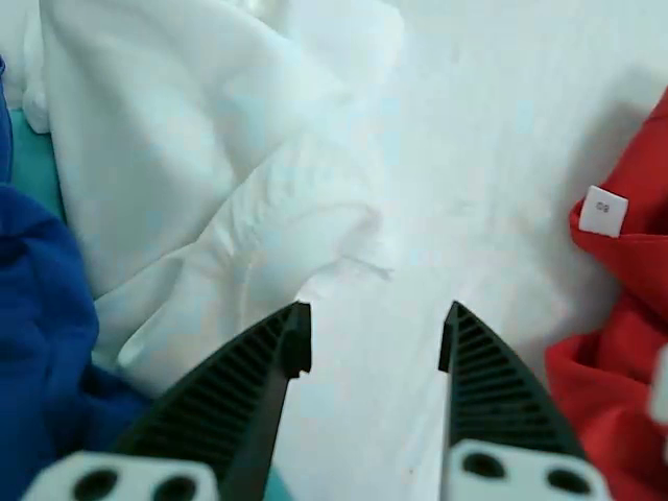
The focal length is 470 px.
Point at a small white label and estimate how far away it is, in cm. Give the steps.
Location: (603, 211)
Edges: (596, 233), (609, 192)
Size in the image = √((609 − 596)² + (233 − 192)²) = 43 px
Actual size ≈ 1.6 cm
Distance = focal length × actual size / size in the image = 470 × 1.6 / 43 = 17.5 cm
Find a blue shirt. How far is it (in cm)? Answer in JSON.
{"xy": [42, 313], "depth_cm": 15.8}
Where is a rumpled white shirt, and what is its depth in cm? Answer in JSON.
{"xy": [209, 156], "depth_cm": 16.7}
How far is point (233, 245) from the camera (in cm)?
14.4
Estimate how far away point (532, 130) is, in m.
0.195
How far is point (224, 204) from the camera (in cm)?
14.7
